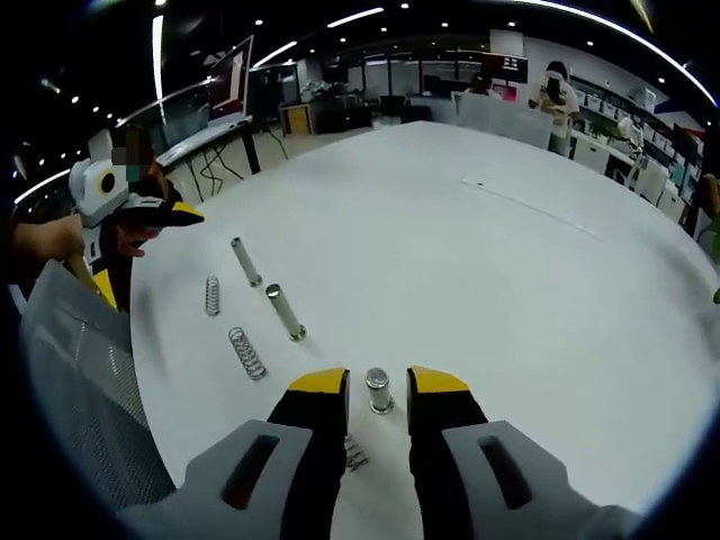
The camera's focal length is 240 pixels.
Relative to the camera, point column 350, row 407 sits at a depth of 0.14 m.
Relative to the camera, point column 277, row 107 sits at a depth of 3.92 m.
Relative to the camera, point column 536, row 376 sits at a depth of 0.14 m.
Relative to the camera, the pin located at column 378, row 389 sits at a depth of 0.11 m.
